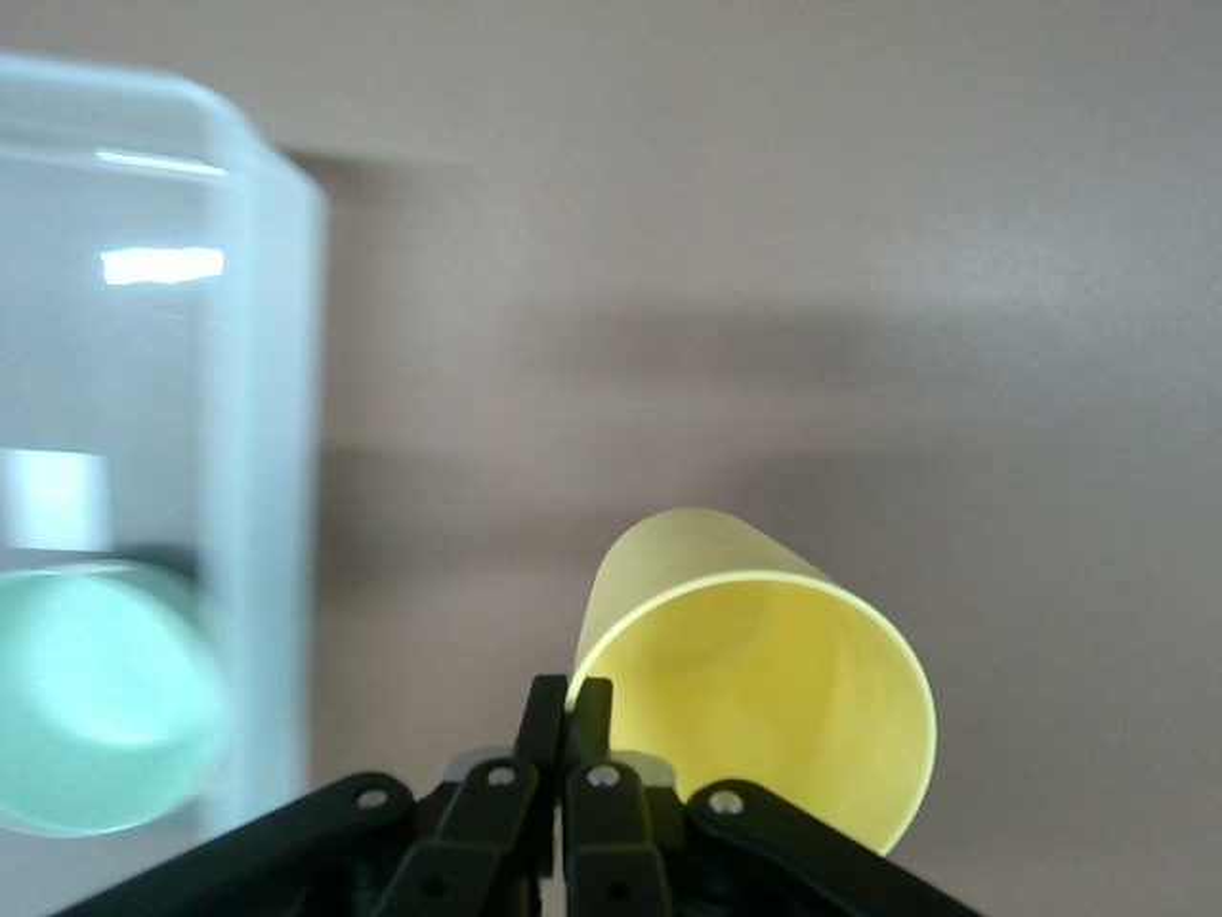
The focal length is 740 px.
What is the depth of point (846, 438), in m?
0.342
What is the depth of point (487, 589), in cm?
34.7
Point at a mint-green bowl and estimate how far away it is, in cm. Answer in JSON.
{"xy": [90, 709], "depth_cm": 34.9}
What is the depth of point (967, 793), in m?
0.385
